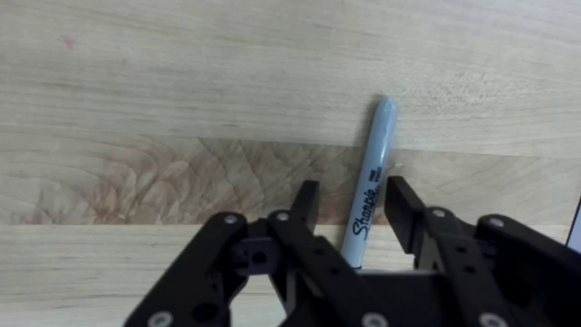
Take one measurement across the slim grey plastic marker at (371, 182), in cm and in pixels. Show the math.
Actual size ≈ 1.1 cm
Edges: (358, 179), (380, 184)
Size in the image = sqrt((380 - 358)^2 + (184 - 179)^2) = 23 px
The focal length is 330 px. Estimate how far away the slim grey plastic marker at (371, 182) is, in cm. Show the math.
Depth = focal length * actual size / size in the image = 330 * 1.1 / 23 = 15.8 cm
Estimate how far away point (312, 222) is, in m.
0.121
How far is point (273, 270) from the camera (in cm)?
12.0
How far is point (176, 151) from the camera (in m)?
0.149
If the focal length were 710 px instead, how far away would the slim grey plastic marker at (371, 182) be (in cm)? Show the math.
Depth = focal length * actual size / size in the image = 710 * 1.1 / 23 = 34.0 cm
